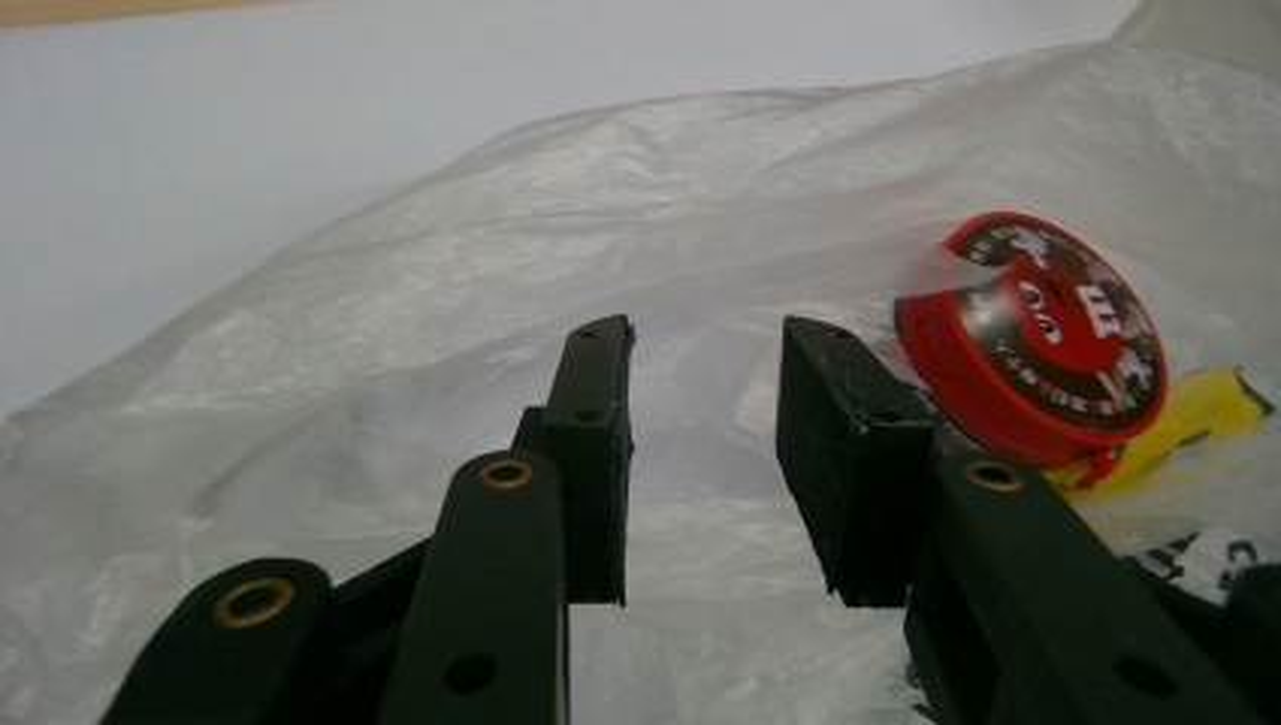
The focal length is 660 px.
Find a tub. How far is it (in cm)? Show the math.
Pixel: (1043, 342)
Edge pixels: (969, 287), (1134, 433)
Size in the image = sqrt((1134 - 969)^2 + (433 - 287)^2) = 220 px
Real size: about 4.9 cm
Depth = focal length * real size / size in the image = 660 * 4.9 / 220 = 14.7 cm
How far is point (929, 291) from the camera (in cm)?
15.6
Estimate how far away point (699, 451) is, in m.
0.188
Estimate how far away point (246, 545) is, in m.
0.156
